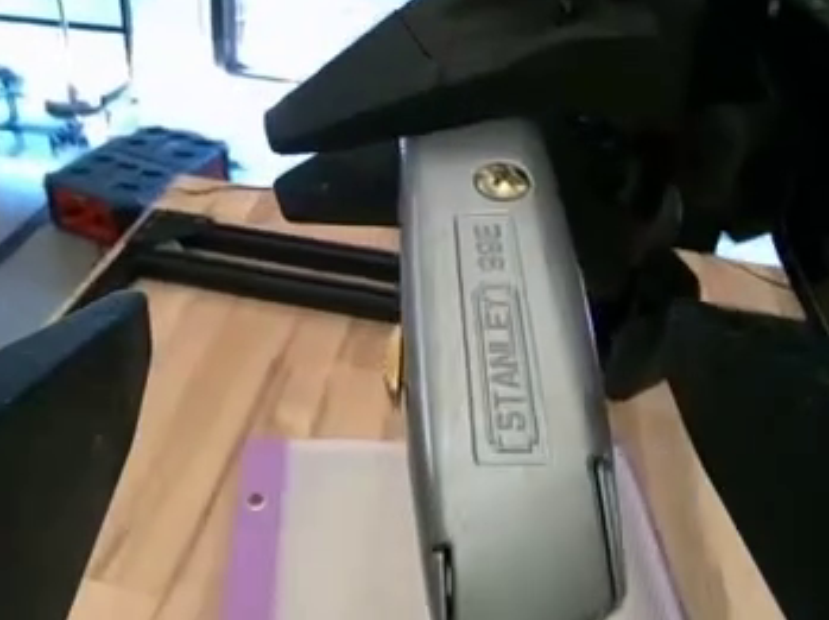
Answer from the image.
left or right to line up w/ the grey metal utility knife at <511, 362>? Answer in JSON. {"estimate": "right"}
